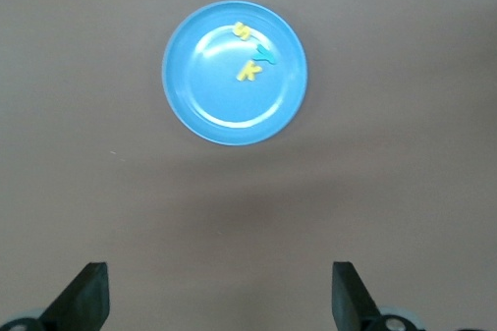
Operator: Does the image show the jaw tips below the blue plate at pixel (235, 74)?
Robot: yes
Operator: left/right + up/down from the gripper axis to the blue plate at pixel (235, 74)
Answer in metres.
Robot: left: 0.005; up: 0.104
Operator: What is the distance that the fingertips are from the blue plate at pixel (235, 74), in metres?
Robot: 0.397
